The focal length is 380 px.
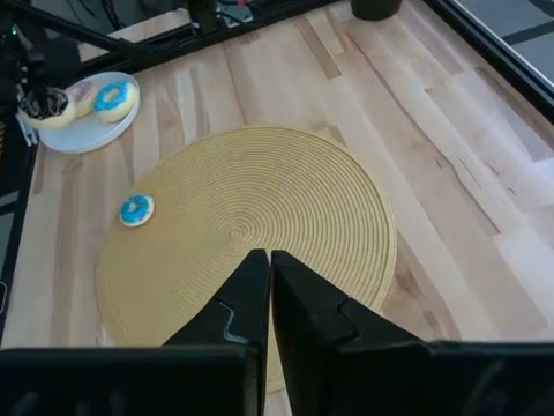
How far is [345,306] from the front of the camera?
7.3 cm

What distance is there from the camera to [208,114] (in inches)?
23.54

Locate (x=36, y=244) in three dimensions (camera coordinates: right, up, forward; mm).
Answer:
(-350, -53, 511)

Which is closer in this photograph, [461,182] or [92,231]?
[461,182]

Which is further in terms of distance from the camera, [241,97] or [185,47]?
[185,47]

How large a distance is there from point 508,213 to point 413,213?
9.4 centimetres

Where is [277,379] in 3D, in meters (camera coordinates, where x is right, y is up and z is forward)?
(0.000, -0.165, 0.364)

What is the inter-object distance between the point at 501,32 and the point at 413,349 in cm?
221.8

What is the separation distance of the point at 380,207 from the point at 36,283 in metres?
0.455

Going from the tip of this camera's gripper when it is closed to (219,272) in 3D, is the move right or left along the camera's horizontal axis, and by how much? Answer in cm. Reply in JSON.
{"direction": "left", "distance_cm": 6.7}

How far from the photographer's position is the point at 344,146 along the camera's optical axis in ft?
1.684

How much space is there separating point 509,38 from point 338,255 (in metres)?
1.879

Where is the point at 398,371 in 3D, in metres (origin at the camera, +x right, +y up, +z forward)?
(0.014, -0.018, 0.044)

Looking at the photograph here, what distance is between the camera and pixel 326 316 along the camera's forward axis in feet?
0.230

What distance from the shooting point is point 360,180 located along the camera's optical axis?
1.557ft

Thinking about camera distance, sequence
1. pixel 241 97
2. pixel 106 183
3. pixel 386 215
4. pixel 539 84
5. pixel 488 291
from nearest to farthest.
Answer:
pixel 488 291
pixel 386 215
pixel 539 84
pixel 106 183
pixel 241 97

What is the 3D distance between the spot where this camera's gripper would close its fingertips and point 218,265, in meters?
0.343

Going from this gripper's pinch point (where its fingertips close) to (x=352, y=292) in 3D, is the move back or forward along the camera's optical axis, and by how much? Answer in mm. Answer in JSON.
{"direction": "forward", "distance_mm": 290}

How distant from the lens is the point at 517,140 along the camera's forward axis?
1.551 feet

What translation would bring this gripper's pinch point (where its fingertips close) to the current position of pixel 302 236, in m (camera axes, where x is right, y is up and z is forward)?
(0.029, -0.015, 0.335)

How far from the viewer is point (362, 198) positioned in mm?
460

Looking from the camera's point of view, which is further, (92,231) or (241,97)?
(241,97)

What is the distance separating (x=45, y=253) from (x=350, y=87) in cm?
50.6

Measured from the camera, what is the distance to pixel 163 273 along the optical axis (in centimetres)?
44.8

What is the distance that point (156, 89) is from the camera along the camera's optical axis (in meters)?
0.663

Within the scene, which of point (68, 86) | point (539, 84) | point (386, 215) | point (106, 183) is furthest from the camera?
point (68, 86)

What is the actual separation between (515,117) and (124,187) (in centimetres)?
53.3
